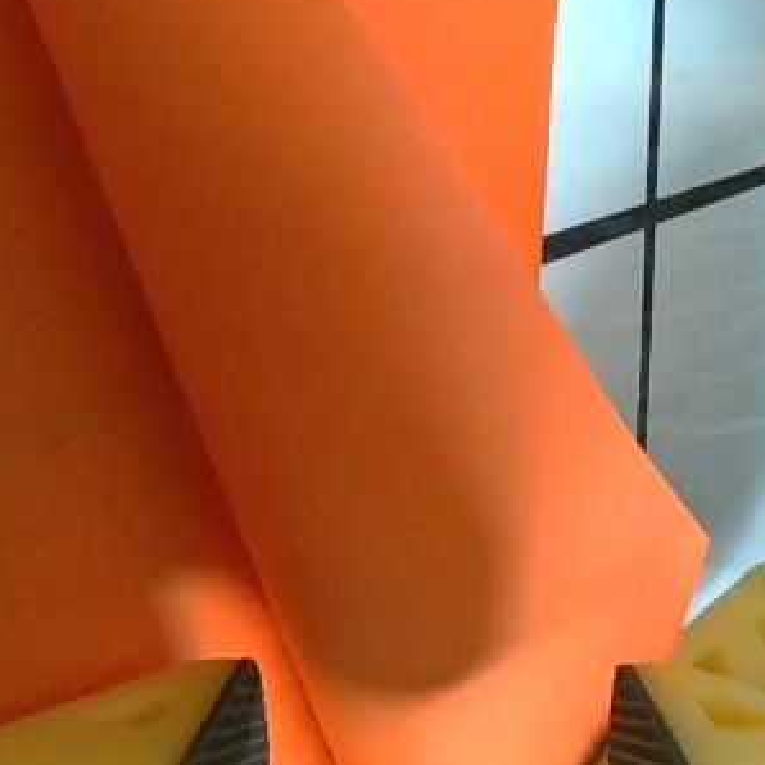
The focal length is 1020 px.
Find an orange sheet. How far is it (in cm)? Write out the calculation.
Position in the image: (468, 542)
Edge pixels: (174, 362), (497, 230)
Size in pixels = √((497 - 174)² + (362 - 230)²) = 349 px
Real size ≈ 3.0 cm
Distance from the camera = focal length × real size / size in pixels = 1020 × 3.0 / 349 = 8.8 cm
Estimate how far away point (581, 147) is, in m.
0.142
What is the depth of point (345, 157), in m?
0.081
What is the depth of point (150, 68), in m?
0.072
